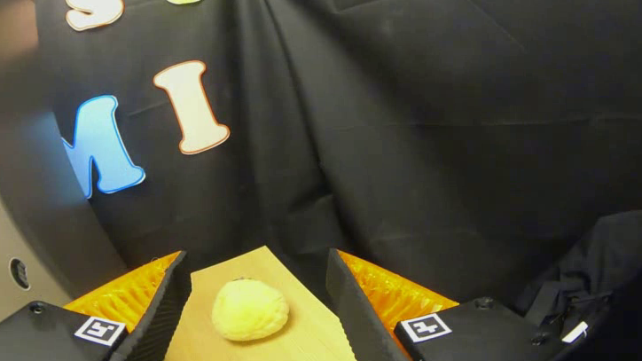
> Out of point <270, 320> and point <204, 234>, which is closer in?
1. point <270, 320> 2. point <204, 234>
1. point <270, 320>
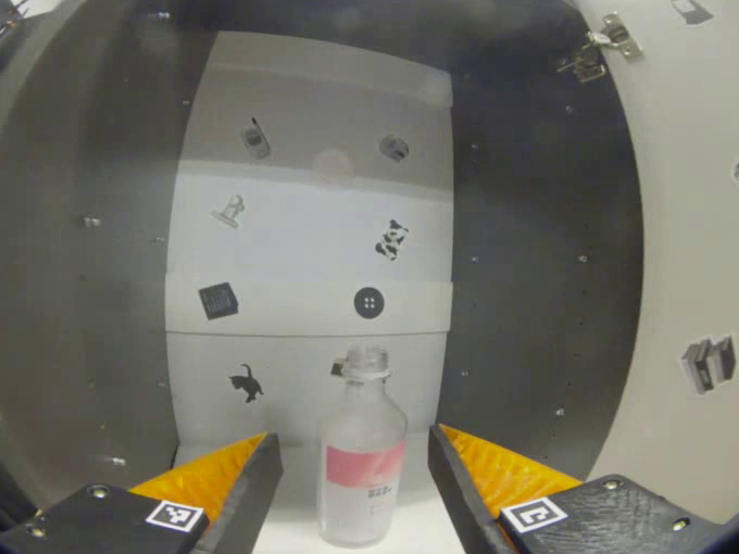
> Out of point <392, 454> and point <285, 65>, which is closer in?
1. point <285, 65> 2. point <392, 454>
2. point <392, 454>
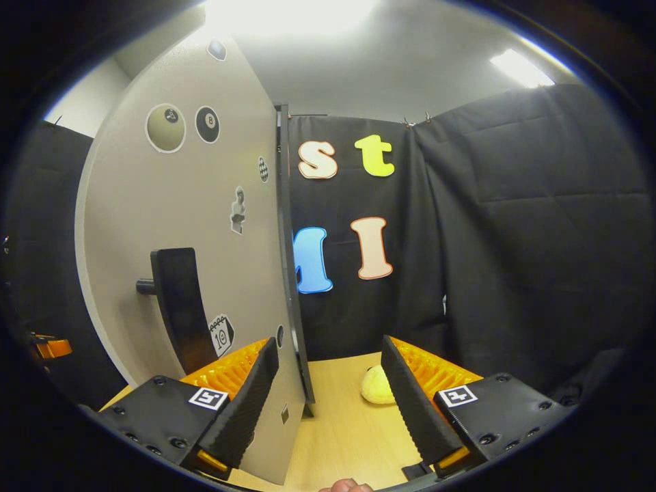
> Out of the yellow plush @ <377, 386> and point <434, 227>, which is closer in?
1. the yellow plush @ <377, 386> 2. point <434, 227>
1. the yellow plush @ <377, 386>
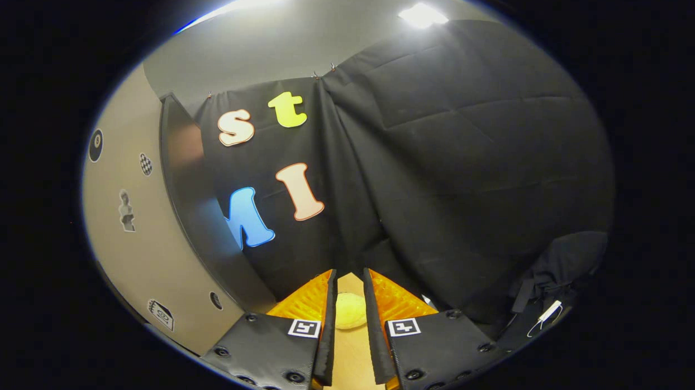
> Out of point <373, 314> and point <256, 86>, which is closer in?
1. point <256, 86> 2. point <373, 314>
2. point <373, 314>
